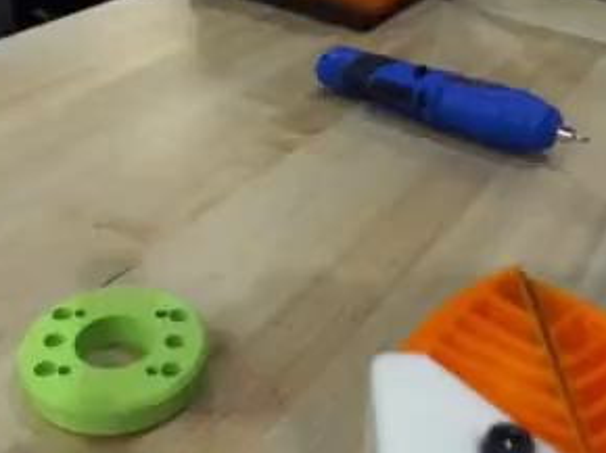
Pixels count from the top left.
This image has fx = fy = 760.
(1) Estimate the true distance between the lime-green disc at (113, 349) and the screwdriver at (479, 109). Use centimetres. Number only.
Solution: 33.6
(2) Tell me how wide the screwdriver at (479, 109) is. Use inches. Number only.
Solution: 1.8
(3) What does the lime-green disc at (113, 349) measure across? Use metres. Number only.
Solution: 0.086
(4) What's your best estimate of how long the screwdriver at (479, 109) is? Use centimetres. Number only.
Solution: 22.4
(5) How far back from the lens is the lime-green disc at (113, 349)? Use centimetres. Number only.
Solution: 39.3
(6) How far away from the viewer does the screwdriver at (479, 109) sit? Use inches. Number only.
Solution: 22.9
